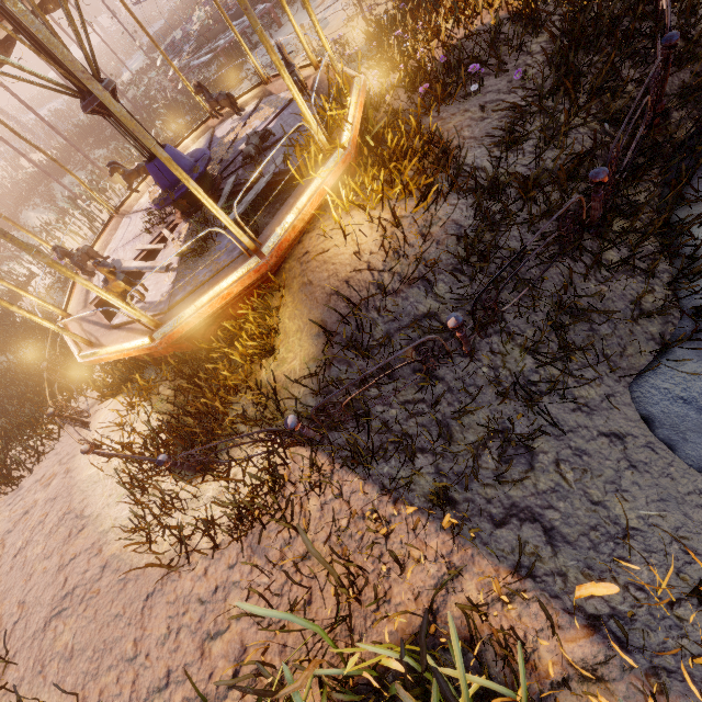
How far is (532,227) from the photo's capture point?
4.09 m

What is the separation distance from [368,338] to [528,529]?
2510mm

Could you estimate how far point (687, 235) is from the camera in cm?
407

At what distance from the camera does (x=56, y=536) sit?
4.91 meters

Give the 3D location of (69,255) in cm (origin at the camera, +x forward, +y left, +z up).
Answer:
(724, 580, 198)

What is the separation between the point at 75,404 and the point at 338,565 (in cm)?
813

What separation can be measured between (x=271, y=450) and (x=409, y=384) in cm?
194

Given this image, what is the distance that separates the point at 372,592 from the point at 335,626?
43 centimetres

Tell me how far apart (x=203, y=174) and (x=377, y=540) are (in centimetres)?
727

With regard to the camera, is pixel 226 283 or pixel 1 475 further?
pixel 1 475

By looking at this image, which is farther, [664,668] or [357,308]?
[357,308]

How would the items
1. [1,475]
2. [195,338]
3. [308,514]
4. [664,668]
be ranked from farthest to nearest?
[1,475] > [195,338] > [308,514] > [664,668]

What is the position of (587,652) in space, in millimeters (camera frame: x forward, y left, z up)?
(2467, -1661, -2116)

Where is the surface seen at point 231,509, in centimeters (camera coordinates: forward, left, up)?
(419, 142, -189)

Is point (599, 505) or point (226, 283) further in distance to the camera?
point (226, 283)

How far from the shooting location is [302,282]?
510 cm

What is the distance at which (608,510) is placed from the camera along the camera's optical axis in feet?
9.79

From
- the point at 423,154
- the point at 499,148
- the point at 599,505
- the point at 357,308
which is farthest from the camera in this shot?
the point at 423,154

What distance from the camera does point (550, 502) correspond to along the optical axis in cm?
315

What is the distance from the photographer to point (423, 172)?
4.73 metres

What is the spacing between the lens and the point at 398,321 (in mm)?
4133

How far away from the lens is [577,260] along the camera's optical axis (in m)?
3.94

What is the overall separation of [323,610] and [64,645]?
120 inches
